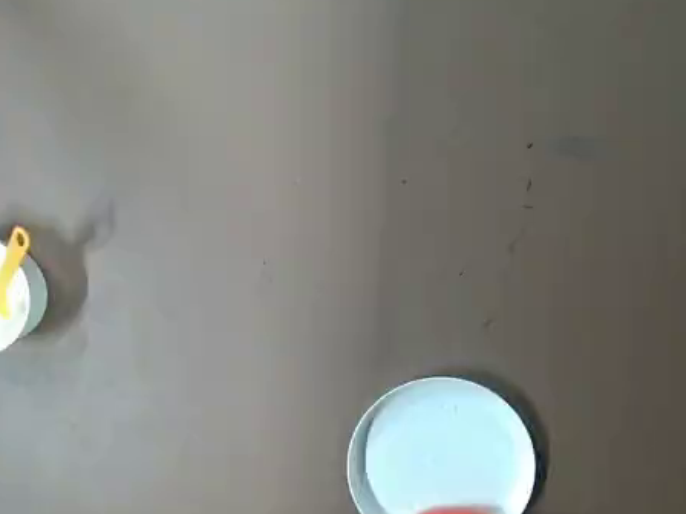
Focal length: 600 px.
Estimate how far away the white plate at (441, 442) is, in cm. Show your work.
True span ≈ 18.4 cm
Edge pixels: (348, 469), (534, 449)
Span in pixels = √((534 − 348)² + (469 − 449)²) = 187 px
Depth = focal length × true span ÷ span in pixels = 600 × 18.4 ÷ 187 = 59.0 cm
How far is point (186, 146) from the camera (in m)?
0.56
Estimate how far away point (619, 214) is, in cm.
55.9
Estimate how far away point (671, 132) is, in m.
0.55
